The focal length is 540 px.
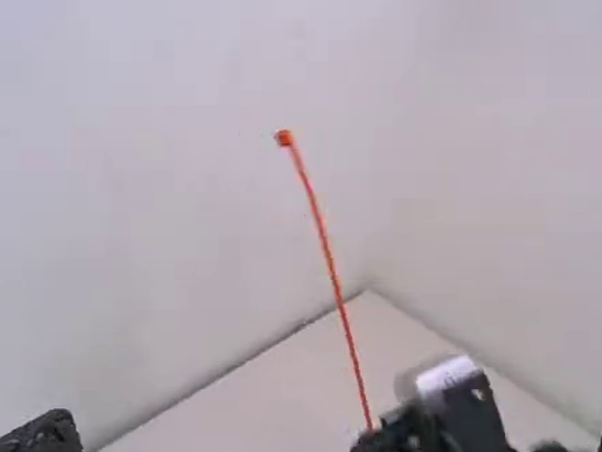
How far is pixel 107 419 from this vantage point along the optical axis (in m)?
0.618

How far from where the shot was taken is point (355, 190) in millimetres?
851

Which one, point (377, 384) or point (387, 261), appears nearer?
point (377, 384)

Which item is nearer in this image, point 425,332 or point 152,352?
point 152,352

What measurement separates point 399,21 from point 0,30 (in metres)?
0.515

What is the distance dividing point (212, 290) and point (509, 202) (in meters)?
0.541

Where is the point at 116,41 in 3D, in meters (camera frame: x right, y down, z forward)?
(-0.138, -0.139, 0.414)

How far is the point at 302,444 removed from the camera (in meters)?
0.696

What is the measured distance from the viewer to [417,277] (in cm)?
104.1

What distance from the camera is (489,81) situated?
0.883m

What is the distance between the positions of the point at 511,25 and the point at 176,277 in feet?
2.165

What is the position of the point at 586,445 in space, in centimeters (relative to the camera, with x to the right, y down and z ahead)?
(47.7, 36.8, 84.3)

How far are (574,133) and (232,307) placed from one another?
59.3cm

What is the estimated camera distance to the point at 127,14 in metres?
0.410

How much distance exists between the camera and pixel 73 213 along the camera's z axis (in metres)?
0.455

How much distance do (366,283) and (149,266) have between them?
23.90 inches

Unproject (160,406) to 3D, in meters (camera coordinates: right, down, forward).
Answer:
(-0.179, 0.231, 0.688)

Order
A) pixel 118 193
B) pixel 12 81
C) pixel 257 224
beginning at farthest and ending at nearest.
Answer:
pixel 257 224 > pixel 118 193 > pixel 12 81

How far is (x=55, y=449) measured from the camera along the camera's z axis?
0.287ft

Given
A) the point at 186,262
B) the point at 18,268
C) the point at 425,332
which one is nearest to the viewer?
the point at 18,268

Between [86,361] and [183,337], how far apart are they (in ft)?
0.440

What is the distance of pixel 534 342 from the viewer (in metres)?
0.921

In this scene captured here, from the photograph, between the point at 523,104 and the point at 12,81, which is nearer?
the point at 12,81
